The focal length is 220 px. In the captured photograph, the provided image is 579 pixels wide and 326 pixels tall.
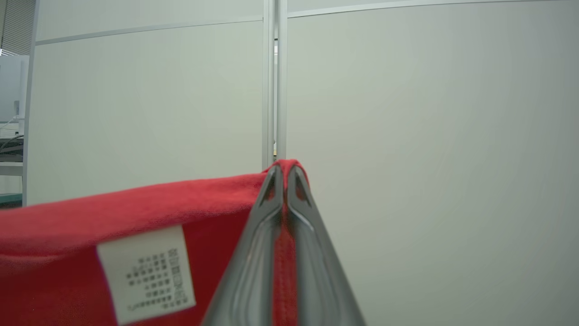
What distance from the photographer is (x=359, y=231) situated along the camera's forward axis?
0.684m

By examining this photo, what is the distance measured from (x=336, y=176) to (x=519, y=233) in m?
0.558

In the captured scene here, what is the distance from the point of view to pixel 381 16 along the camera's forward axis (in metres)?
0.722

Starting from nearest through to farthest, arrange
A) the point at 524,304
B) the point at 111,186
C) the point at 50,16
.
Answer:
the point at 524,304
the point at 111,186
the point at 50,16

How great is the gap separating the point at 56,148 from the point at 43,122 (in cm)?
13.7

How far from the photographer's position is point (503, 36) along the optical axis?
663 millimetres

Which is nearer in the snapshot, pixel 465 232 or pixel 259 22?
pixel 465 232

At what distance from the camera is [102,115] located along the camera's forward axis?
0.825 m

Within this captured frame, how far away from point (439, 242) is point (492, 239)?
15.2 cm

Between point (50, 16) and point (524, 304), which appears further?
point (50, 16)

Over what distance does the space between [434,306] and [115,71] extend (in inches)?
53.49

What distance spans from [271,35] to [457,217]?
2.750ft

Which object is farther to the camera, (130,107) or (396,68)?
(130,107)

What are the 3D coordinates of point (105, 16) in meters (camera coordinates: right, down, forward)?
(-0.743, -0.585, 0.862)

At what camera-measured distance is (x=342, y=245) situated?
0.687 metres

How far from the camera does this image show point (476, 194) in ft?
2.116

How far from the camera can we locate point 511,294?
609 millimetres

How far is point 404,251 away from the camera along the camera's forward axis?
0.661m

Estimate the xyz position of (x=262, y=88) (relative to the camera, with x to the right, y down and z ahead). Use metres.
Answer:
(-0.092, -0.250, 0.767)

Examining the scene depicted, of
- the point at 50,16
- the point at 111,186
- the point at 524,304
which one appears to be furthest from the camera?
the point at 50,16

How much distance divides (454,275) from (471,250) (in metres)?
0.090

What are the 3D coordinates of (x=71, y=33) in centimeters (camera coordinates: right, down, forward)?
(-90.8, -52.8, 87.5)

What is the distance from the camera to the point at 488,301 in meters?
0.617
